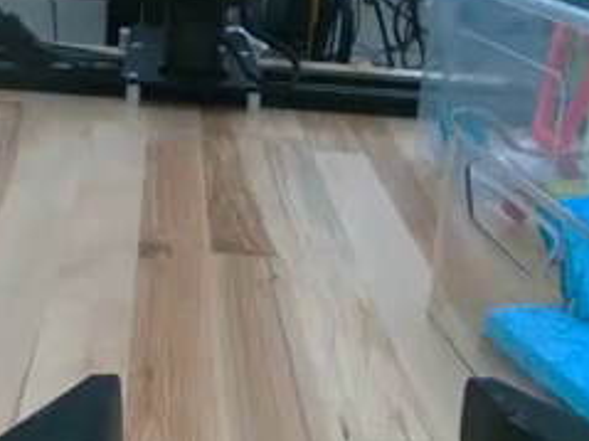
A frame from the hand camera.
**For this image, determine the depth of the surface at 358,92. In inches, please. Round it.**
27in or so.

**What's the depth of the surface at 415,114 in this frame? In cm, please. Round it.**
Somewhere near 68cm.

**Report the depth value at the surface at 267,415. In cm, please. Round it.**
Its depth is about 31cm.

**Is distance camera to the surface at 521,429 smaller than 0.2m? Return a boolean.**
True

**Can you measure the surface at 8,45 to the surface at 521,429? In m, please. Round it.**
They're about 0.64m apart.

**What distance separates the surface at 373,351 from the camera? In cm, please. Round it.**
The depth is 36cm.

